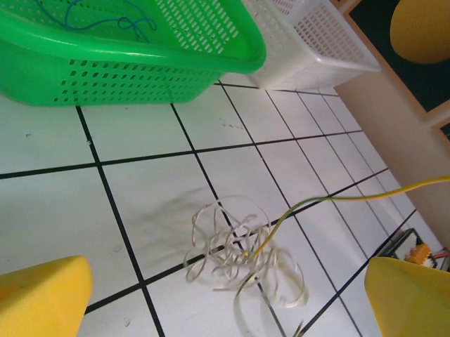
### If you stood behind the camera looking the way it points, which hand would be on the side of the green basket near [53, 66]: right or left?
left

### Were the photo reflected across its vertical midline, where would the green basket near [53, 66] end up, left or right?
right

